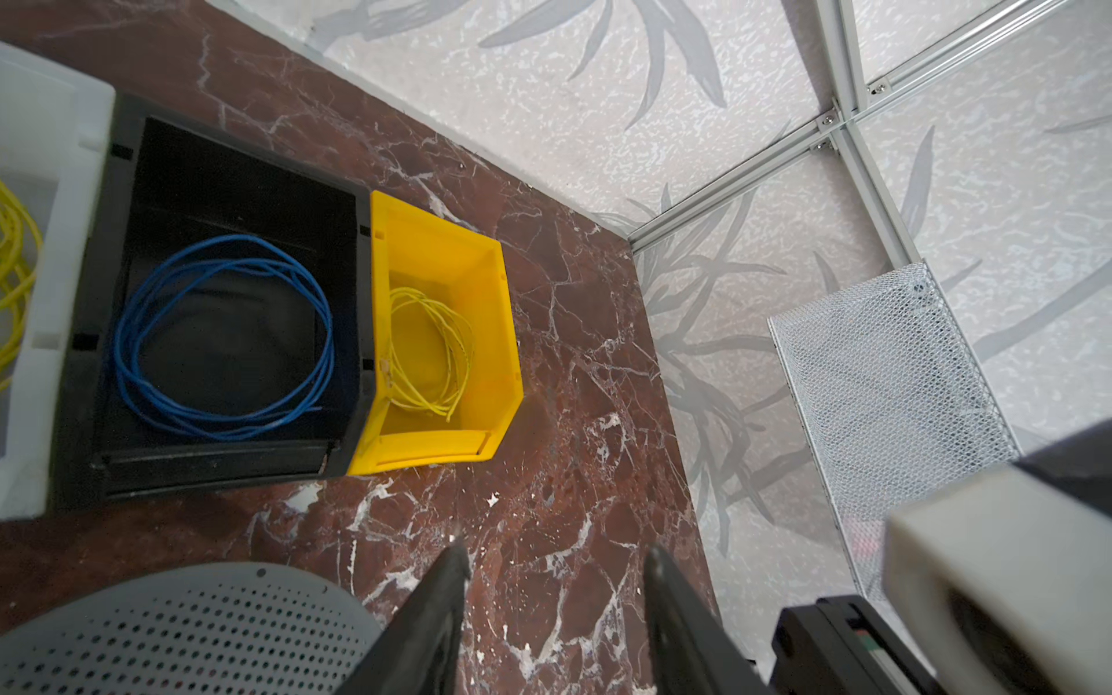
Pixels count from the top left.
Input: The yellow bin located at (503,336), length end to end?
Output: 18.2 centimeters
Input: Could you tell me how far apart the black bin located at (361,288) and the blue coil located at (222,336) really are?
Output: 9.5 centimeters
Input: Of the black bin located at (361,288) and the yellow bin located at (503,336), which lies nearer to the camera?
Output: The black bin
